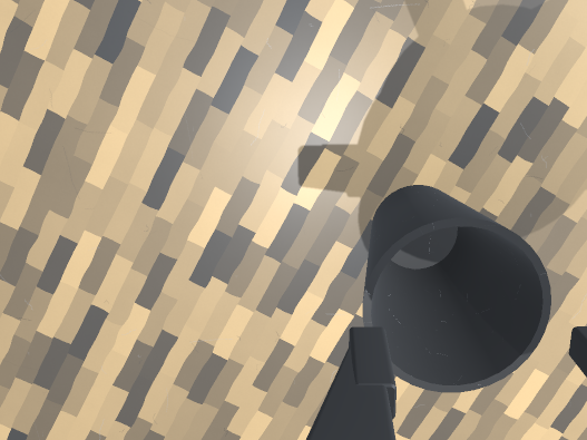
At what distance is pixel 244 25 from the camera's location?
0.264m

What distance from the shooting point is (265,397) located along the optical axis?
12.50 inches

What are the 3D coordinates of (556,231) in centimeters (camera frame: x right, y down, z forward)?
(13.5, 0.6, 28.1)

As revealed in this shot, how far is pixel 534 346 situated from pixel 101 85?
22.1 centimetres

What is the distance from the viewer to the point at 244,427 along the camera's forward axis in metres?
0.324

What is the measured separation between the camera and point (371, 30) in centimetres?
26.1

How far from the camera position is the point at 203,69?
27.1cm

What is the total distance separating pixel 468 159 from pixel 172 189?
0.148 m

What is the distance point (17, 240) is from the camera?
0.986 feet

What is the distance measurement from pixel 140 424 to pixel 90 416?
0.027 m

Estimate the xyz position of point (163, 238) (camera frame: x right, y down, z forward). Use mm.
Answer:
(-65, 10, 296)

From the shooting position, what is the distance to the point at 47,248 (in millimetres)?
301

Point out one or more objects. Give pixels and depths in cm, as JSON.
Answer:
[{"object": "cup", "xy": [452, 292], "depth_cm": 25.7}]

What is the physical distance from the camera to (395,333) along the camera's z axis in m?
0.222

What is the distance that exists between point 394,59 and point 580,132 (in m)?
0.099
